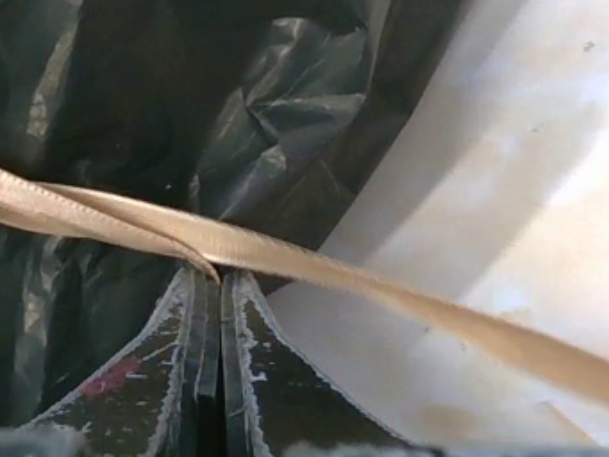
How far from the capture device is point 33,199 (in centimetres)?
13.0

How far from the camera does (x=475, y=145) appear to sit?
0.587 ft

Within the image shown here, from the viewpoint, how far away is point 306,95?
146 millimetres

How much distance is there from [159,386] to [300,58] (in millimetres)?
78

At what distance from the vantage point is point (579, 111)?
17.3cm

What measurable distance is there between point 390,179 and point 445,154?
0.014m

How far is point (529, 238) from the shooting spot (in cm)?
16.9

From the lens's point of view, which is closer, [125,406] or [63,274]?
[125,406]

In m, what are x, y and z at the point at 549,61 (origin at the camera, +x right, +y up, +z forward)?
(0.055, 0.038, 0.178)

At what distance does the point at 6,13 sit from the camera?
0.131 m

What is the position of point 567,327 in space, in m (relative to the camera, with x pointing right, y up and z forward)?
(0.052, -0.020, 0.161)

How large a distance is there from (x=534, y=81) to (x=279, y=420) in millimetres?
124

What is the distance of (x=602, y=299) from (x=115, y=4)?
11.1 cm

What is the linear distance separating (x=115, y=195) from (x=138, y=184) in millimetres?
10

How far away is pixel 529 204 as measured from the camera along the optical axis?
17.1 cm

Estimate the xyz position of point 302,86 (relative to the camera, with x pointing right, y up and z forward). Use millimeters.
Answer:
(-1, 27, 146)

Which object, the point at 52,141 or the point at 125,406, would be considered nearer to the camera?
the point at 125,406

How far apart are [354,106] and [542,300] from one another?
0.057m

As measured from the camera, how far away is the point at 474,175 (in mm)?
177

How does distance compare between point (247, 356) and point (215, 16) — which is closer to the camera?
point (247, 356)

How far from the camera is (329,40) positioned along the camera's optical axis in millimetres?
145
